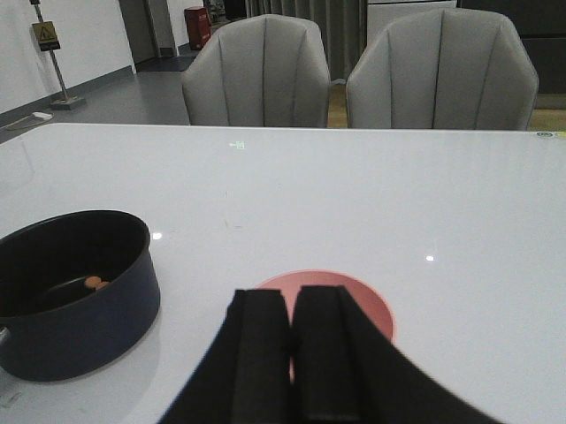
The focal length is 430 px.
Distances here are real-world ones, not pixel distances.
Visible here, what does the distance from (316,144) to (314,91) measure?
462 mm

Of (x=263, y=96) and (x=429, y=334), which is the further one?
(x=263, y=96)

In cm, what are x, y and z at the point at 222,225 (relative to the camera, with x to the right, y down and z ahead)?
(-8.2, 3.3, 61.0)

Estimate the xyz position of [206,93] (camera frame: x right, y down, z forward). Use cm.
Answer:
(-23.4, -34.4, 137.9)

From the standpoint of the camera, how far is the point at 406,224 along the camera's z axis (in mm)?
574

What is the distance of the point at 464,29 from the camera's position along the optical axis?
1.164 metres

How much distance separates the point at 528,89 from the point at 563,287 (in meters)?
0.752

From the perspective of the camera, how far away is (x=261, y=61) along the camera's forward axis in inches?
54.79

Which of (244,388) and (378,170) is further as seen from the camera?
(378,170)

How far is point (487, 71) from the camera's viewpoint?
1.129m

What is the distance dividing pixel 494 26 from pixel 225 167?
827 mm

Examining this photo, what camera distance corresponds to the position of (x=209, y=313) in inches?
17.84

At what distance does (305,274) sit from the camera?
0.408 meters

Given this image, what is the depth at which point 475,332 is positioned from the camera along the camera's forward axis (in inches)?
16.00

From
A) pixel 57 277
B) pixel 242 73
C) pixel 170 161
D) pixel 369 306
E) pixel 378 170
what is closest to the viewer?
pixel 369 306

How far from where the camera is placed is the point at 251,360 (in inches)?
3.23

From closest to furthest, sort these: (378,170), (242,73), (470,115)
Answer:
1. (378,170)
2. (470,115)
3. (242,73)

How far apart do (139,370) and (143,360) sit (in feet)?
0.034

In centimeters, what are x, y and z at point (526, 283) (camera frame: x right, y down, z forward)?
(25.7, 8.6, 45.8)

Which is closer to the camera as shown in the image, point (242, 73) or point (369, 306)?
point (369, 306)

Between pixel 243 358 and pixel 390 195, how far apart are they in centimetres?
59.0

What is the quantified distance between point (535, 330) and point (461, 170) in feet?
1.121

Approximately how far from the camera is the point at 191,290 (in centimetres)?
48.8
